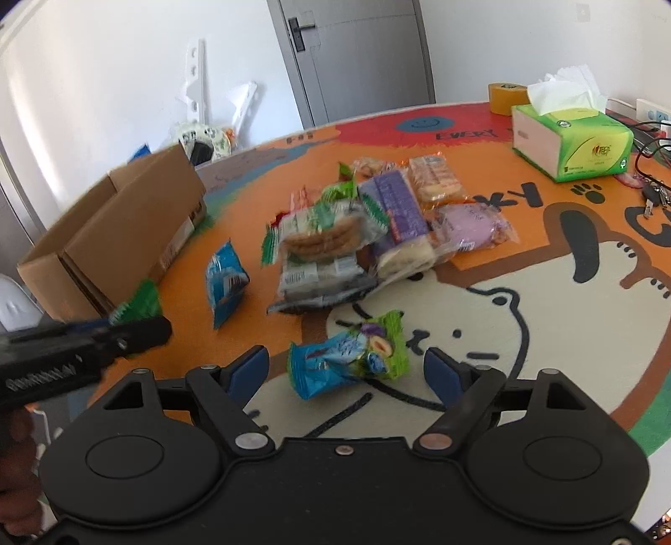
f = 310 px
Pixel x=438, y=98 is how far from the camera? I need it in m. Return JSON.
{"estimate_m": 1.69}
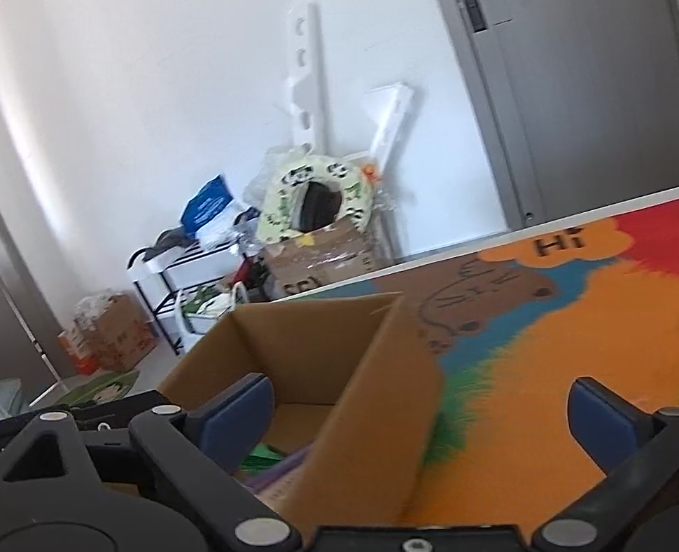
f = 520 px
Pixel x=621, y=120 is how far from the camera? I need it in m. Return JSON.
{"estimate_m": 1.69}
